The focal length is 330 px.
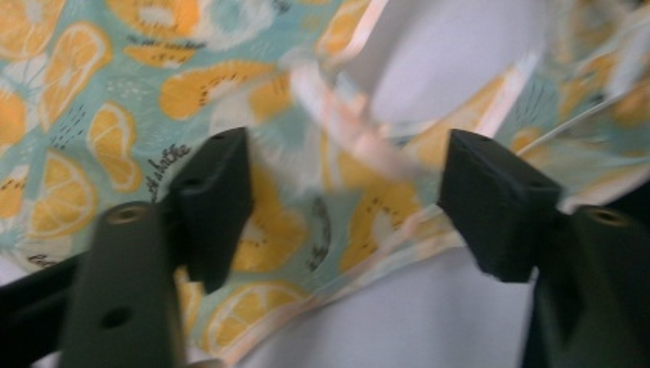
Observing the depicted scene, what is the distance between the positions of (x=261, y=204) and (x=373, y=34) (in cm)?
10.9

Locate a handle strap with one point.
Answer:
[345, 131]

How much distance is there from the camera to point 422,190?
0.445 ft

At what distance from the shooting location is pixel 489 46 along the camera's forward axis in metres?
0.175

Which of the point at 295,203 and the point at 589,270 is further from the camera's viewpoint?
the point at 295,203

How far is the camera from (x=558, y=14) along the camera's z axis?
17.6 centimetres

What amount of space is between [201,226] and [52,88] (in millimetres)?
116

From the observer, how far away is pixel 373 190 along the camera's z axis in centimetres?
13.1

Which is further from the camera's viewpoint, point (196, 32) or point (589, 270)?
point (196, 32)

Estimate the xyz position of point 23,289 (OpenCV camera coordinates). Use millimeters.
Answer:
(-60, 21, 65)

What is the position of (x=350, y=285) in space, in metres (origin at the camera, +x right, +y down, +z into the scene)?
(0.010, 0.040, 0.130)

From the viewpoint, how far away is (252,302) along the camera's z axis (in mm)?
120

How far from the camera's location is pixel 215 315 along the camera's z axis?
4.69 inches

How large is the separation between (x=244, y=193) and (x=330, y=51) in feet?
0.300

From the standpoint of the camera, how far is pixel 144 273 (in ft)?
0.200

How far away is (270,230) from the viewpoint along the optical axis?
0.411 feet

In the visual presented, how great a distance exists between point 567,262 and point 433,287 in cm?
7.9
